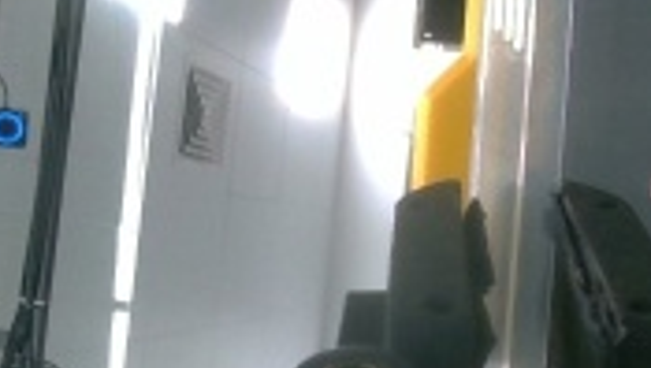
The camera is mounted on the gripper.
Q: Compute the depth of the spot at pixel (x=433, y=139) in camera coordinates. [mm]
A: Roughly 143 mm.
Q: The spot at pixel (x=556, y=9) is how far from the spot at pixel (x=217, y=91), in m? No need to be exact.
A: Just about 3.13 m.
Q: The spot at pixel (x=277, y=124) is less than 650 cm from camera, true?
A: yes
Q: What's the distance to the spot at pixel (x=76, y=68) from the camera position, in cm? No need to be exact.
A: It's about 177 cm away.
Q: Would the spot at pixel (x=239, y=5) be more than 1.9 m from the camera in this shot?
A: yes
